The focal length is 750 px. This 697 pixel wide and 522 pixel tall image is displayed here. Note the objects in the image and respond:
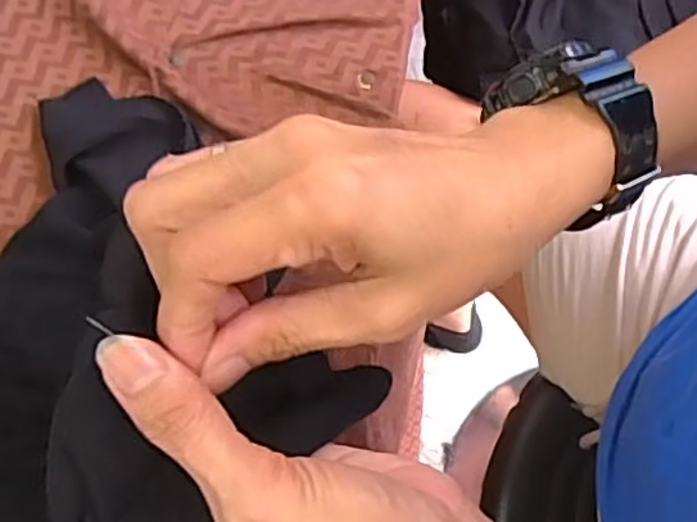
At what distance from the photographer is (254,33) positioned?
49.7 cm

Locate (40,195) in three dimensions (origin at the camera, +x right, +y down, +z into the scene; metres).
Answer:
(-0.178, -0.039, 0.483)

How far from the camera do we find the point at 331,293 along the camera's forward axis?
0.240 metres

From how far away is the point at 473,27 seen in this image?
0.600 meters

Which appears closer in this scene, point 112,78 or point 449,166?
point 449,166

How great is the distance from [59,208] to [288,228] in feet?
0.924

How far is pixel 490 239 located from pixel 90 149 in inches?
12.05

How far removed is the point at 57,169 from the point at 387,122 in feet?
0.637

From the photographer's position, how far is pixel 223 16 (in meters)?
0.505

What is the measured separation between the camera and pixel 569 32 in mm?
569

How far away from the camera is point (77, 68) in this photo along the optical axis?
19.92 inches

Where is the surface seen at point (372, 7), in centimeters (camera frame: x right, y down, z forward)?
(1.8, -16.8, 49.7)

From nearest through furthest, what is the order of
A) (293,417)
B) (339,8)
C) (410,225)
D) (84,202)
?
(410,225)
(293,417)
(84,202)
(339,8)

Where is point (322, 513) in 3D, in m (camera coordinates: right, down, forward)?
(-0.006, 0.071, 0.216)

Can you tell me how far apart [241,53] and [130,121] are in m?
0.081

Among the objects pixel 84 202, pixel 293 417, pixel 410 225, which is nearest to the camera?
pixel 410 225

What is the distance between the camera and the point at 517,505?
55.4cm

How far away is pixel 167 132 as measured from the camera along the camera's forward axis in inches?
18.33

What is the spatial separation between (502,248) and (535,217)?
16 millimetres

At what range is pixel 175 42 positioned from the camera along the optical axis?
0.503 metres

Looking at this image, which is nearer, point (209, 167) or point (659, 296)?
point (209, 167)

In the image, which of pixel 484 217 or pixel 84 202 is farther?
pixel 84 202

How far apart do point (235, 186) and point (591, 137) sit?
120 millimetres
